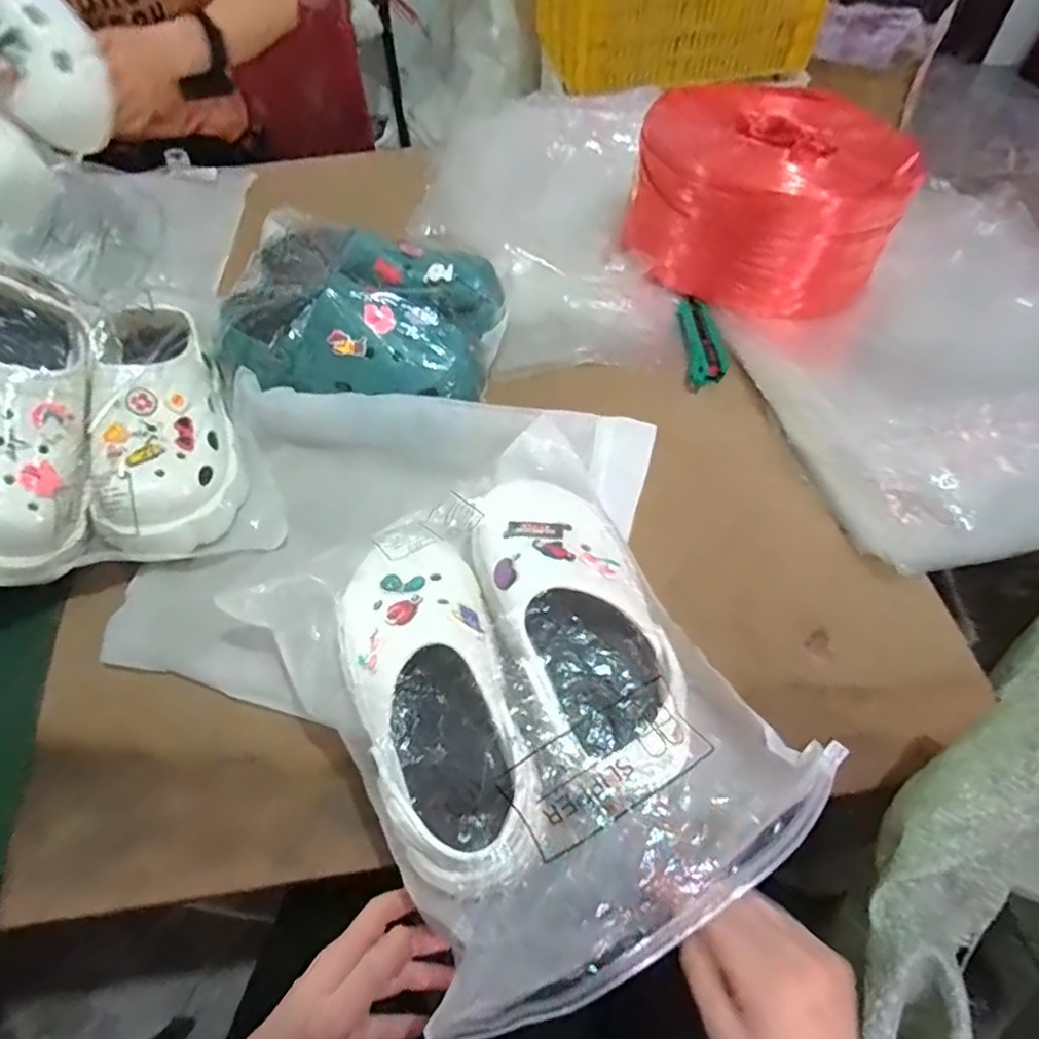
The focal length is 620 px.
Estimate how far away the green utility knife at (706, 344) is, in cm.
65.4
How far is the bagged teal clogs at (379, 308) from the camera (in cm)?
59.1
